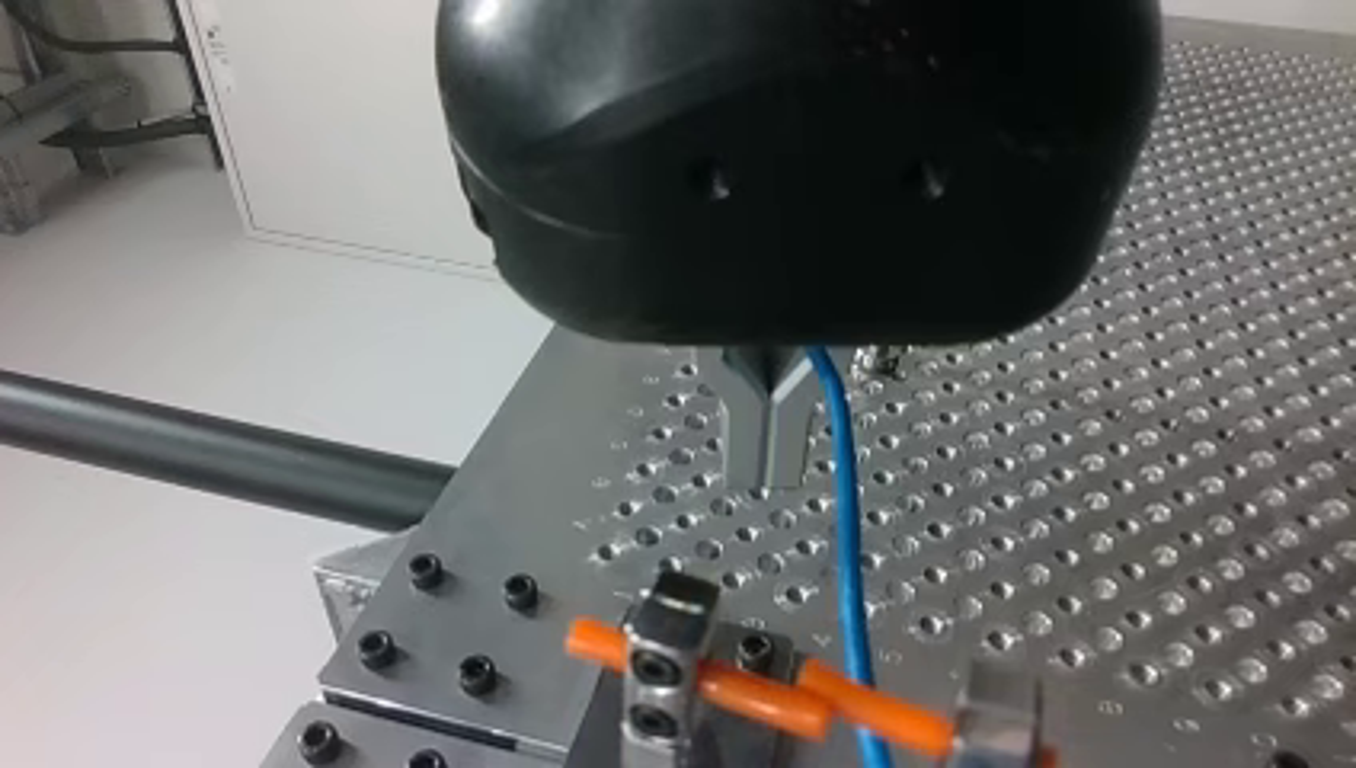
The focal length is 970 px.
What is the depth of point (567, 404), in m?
0.366
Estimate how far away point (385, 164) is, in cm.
162.6
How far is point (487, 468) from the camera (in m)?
0.337
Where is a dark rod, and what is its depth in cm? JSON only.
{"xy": [331, 481], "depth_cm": 37.5}
